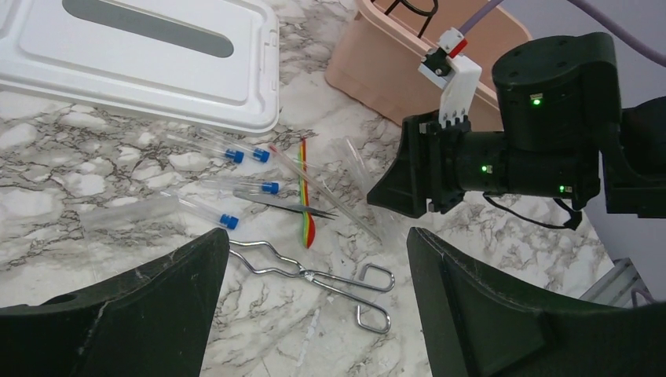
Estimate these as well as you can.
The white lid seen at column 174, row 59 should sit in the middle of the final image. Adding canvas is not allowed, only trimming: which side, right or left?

right

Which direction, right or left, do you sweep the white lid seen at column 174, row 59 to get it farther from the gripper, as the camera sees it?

left

